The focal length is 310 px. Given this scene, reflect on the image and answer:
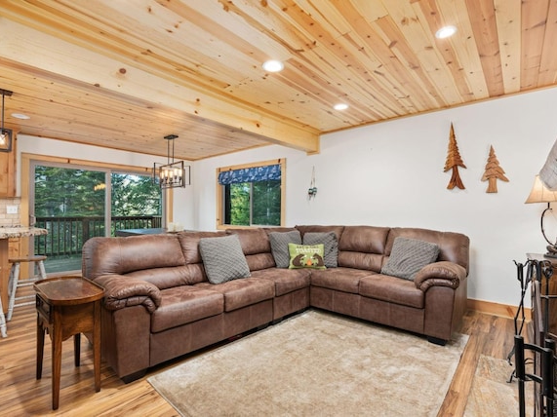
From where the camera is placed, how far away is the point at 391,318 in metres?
3.03

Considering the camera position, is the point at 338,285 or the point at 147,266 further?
the point at 338,285

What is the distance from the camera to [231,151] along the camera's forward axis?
637cm

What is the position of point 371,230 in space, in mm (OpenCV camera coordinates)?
(1181, 279, 3947)

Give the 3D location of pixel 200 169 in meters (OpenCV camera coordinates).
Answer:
(-1.81, -0.92, 7.22)

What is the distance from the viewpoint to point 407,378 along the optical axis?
7.28 feet

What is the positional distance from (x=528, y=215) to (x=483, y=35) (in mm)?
2036

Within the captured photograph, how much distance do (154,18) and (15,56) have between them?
95 centimetres

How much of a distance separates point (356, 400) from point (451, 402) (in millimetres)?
590

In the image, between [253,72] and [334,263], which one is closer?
[253,72]

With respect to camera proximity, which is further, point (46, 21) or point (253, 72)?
point (253, 72)

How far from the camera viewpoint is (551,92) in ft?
10.3

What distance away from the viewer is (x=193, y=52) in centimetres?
249

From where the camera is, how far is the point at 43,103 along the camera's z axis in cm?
359

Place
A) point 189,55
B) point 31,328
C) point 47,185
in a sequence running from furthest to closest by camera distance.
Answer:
point 47,185, point 31,328, point 189,55

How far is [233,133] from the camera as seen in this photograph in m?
4.94

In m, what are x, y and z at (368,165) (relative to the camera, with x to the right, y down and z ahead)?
(1.29, -0.62, 4.46)

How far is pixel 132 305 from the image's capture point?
2169 mm

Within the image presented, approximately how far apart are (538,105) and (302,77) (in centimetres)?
249

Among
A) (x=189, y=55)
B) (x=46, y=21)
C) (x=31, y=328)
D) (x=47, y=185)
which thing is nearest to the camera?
(x=46, y=21)

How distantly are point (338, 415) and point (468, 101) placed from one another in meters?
3.57

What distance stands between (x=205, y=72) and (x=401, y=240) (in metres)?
2.71

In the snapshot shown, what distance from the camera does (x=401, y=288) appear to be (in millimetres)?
2967
